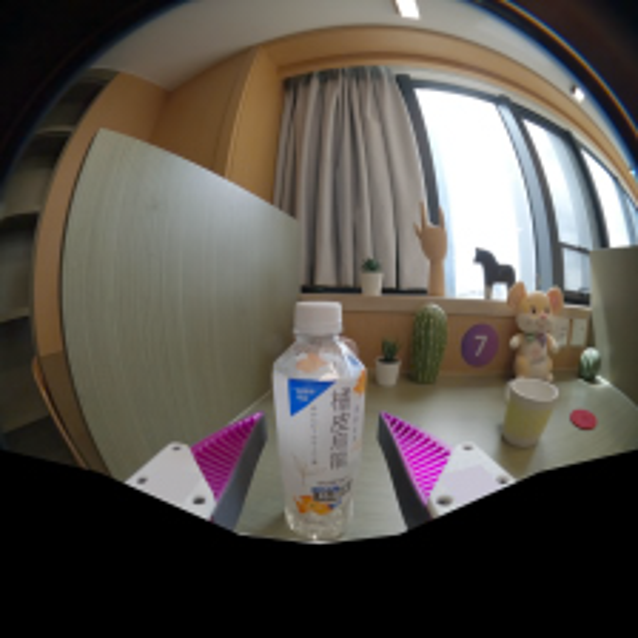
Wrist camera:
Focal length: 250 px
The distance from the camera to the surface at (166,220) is 23.5 centimeters.
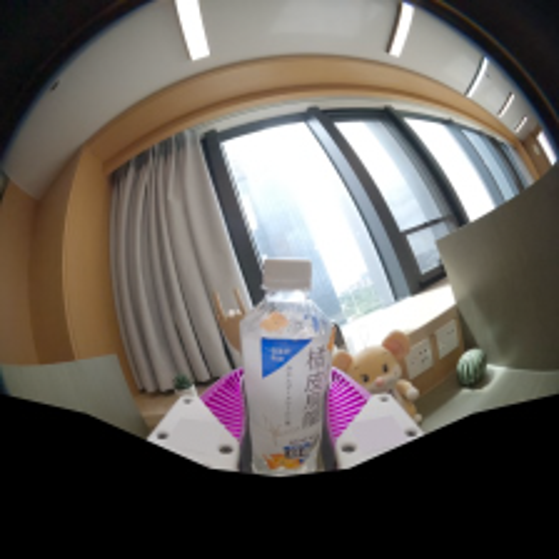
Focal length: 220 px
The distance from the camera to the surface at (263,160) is 124.3 centimeters.
